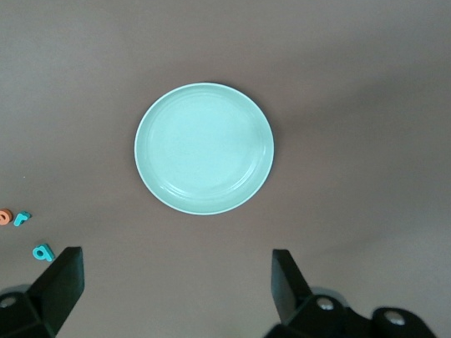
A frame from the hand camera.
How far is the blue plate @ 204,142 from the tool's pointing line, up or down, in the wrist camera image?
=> 1.8 centimeters up
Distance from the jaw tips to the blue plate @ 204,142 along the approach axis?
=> 31.8 centimeters
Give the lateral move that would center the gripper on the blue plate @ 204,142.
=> 1.7 centimeters to the right
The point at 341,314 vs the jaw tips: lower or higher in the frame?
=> lower
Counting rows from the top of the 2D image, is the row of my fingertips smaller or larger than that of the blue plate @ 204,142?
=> larger
